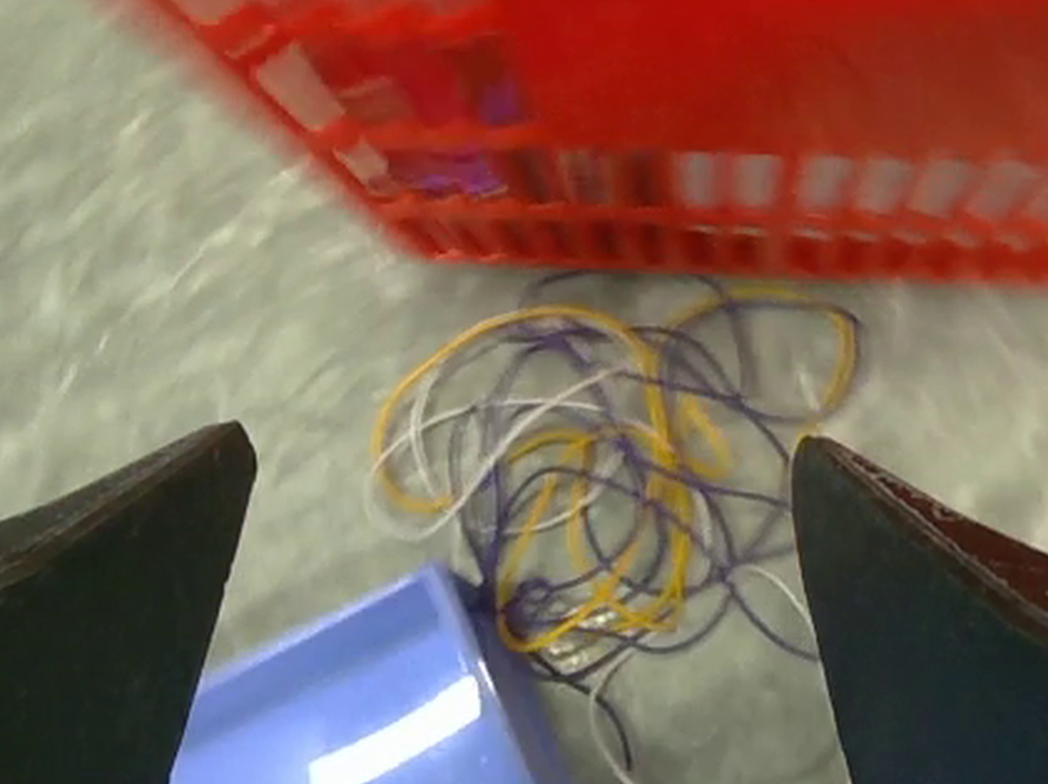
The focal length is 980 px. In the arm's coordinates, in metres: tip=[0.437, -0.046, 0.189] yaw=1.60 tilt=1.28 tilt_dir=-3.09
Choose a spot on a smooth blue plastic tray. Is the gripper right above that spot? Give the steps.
Smooth blue plastic tray: pixel (372, 780)
Where the gripper would land: (581, 609)
Gap right in the picture ≈ -0.065 m
Gap up in the picture ≈ -0.051 m
Picture right, in the arm's axes = (cos(yaw), sin(yaw)) = (cos(1.60), sin(1.60)) = (-0.029, 1.000)
Picture up, in the arm's axes = (-sin(yaw), cos(yaw)) = (-1.000, -0.029)
Move = gap right × picture right + gap up × picture up = -0.065 × (-0.029, 1.000) + (-0.051) × (-1.000, -0.029) = (0.053, -0.064) m
New position = tip + move = (0.437, -0.046) + (0.053, -0.064) = (0.490, -0.110) m
Length of the move = √(0.053² + (-0.064)²) = 0.083 m
Lined up (within 0.02 m)? 0.083 ≥ 0.02, so no
